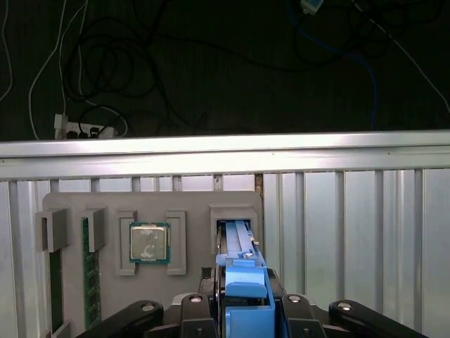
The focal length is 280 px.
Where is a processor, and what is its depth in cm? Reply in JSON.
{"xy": [148, 243], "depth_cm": 25.2}
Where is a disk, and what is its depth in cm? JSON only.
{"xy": [237, 236], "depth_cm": 19.4}
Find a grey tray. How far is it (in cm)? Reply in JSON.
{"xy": [190, 204], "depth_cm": 26.3}
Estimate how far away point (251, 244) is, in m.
0.174
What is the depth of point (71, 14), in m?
1.081
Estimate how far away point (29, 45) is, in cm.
108.6
